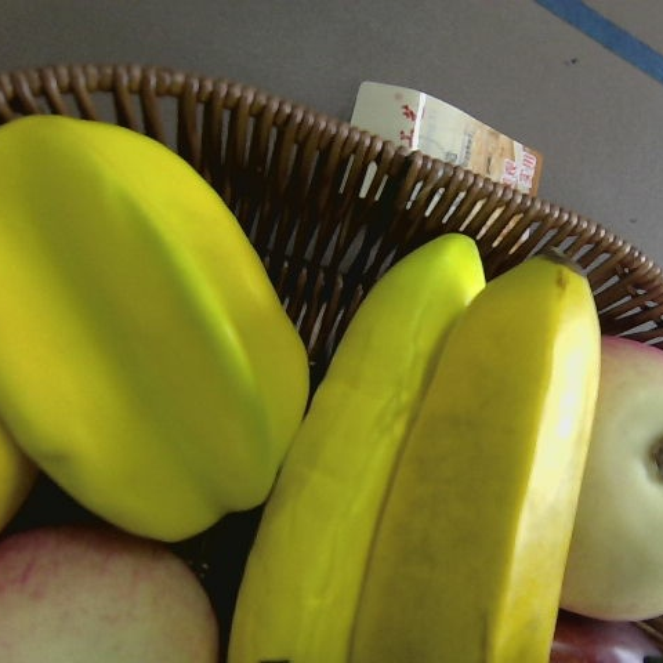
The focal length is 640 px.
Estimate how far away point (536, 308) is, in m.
0.12
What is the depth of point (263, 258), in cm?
19.2
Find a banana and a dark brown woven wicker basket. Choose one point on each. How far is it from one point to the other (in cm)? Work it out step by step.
Banana: pixel (467, 558), depth ≈ 10.7 cm
Dark brown woven wicker basket: pixel (289, 166), depth ≈ 17.4 cm
Gap in the image plane ≈ 9.3 cm
Depth gap = 17.4 − 10.7 = 6.7 cm
Distance = √(gap in the image plane² + depth gap²) = √(9.3² + 6.7²) = 11.5 cm
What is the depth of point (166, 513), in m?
0.14
